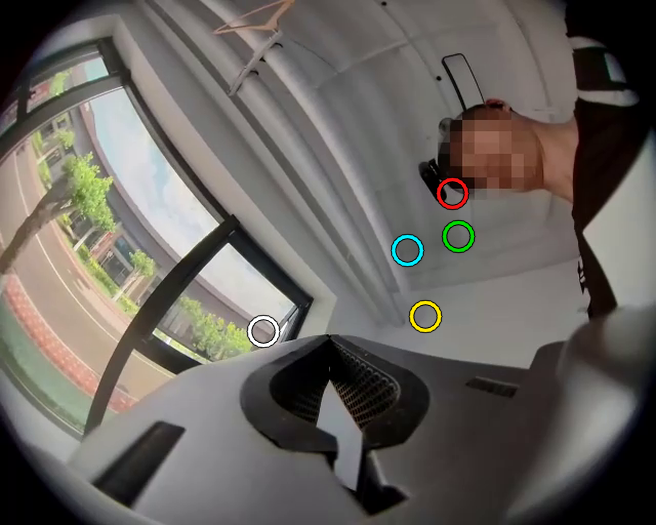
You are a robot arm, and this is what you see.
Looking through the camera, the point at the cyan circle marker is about 2.46 m away.
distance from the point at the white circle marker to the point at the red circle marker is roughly 2.57 m
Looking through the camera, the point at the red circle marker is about 1.57 m away.
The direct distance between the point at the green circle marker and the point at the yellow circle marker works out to 1.36 m.
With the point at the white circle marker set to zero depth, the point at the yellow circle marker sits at 0.54 m.
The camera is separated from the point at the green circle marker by 1.93 m.
